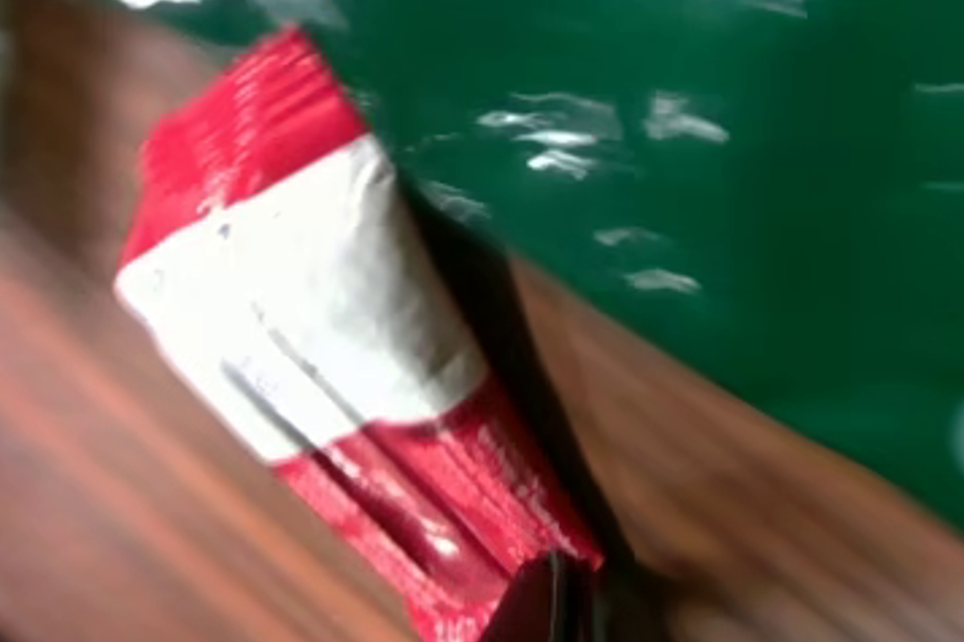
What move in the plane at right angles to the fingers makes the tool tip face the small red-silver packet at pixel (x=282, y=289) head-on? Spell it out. Left by three centimetres / up by four centimetres.
